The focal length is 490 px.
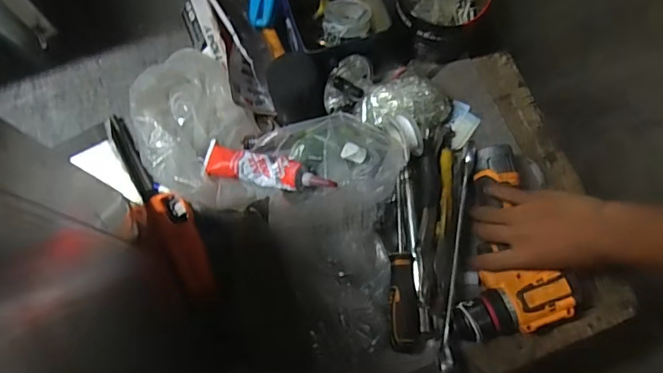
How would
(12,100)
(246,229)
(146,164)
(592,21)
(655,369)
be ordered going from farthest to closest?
1. (592,21)
2. (655,369)
3. (12,100)
4. (146,164)
5. (246,229)

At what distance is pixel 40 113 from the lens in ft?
2.166

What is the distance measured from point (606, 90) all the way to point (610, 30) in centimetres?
28.8

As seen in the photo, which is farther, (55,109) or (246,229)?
(55,109)

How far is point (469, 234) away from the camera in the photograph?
24.07 inches

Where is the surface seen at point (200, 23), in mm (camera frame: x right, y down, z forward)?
(-172, -215, 647)

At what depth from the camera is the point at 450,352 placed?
0.534m

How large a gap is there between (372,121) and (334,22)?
144mm

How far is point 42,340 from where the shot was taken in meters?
0.428

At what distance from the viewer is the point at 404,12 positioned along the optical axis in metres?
0.619

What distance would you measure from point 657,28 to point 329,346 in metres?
1.704

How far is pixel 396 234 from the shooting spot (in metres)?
0.598

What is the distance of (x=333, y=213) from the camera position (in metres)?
0.556

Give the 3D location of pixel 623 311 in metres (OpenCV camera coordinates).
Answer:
(0.350, 0.150, 0.599)

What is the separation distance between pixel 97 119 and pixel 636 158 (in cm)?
153.3

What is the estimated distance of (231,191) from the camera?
60.2 cm

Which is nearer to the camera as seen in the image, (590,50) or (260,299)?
(260,299)

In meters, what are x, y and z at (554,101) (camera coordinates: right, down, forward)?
(0.661, -0.252, 1.471)

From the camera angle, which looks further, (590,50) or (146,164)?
(590,50)

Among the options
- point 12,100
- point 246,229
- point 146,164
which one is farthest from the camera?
point 12,100

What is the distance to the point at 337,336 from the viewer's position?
0.558 meters

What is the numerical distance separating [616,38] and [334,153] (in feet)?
5.057

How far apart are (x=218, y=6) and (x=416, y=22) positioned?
0.248 m
